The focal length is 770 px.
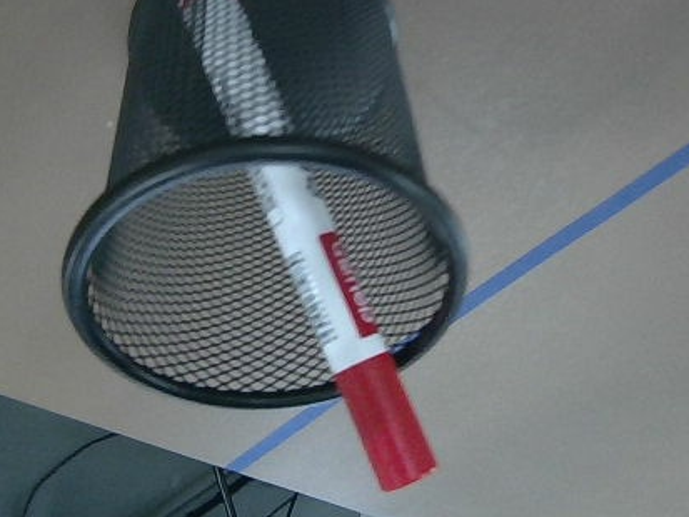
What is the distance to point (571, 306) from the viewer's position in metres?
0.374

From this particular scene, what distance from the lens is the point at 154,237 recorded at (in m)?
0.217

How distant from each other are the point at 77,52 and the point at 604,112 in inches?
7.37

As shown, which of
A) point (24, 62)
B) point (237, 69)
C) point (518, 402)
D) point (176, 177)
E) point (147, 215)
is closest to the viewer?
point (176, 177)

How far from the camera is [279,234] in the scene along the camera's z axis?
0.601 ft

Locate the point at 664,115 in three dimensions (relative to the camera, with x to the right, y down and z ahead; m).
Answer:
(0.120, -0.054, 0.289)

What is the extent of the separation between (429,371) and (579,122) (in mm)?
166

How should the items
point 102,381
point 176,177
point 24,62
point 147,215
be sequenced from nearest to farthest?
point 176,177 < point 147,215 < point 24,62 < point 102,381

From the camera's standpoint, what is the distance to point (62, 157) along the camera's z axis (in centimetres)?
28.0

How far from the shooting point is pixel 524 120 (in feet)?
0.935

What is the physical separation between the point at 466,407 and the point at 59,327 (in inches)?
8.65

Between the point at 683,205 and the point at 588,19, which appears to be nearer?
the point at 588,19

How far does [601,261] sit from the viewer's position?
13.77 inches

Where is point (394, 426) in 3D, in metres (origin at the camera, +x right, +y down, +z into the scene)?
(0.011, 0.037, 0.171)

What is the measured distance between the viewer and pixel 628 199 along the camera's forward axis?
321mm

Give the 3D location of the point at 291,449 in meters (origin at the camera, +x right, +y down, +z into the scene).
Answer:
(-0.031, 0.110, 0.451)

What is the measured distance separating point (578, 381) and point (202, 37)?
0.998 ft

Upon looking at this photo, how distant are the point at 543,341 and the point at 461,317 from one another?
5.1cm

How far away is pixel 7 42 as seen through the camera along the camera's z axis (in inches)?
9.56

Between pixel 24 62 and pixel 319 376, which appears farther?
pixel 24 62

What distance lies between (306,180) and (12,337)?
22.9cm

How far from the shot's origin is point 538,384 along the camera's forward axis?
424mm

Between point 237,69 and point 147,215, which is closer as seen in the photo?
point 237,69
